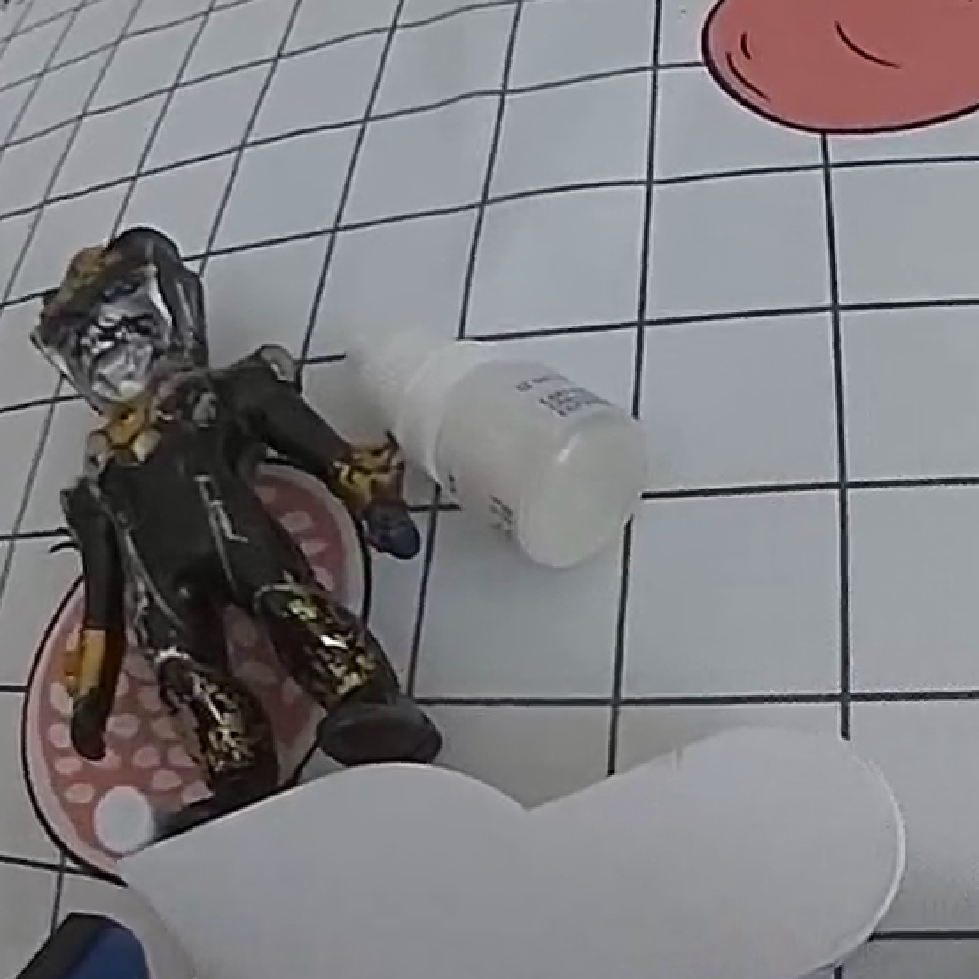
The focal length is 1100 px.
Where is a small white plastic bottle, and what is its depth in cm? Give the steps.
Pixel: (506, 433)
Edge pixels: (450, 493), (548, 367)
Size in the image = √((548 − 450)² + (493 − 367)²) = 160 px
Actual size ≈ 2.0 cm
Distance = focal length × actual size / size in the image = 1100 × 2.0 / 160 = 13.8 cm
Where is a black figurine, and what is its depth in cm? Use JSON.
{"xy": [172, 529], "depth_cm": 13.7}
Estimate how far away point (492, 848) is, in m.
0.114
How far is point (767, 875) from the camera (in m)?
0.108
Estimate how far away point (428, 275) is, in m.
0.177
